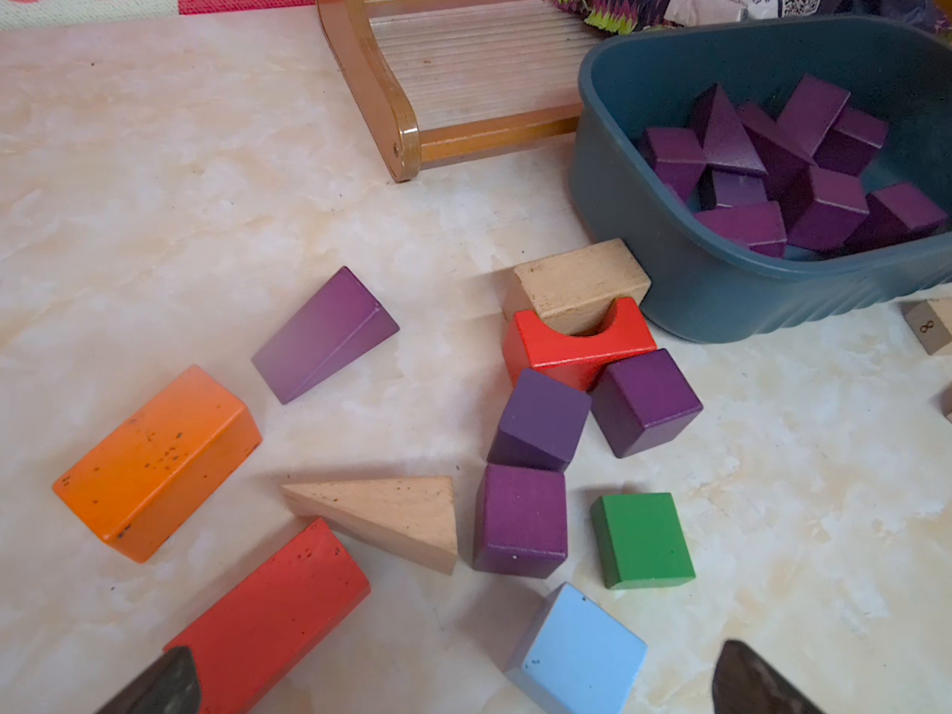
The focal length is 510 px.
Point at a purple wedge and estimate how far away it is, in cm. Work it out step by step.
Pixel: (324, 336)
Endpoints: (269, 387), (373, 296)
Span in pixels = sqrt((373 - 269)**2 + (387 - 296)**2) = 138 px
True span ~ 5.9 cm
Depth = focal length * true span / span in pixels = 510 * 5.9 / 138 = 21.8 cm
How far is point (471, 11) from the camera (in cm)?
40.3
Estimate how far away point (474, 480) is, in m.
0.212
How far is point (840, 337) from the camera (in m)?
0.267
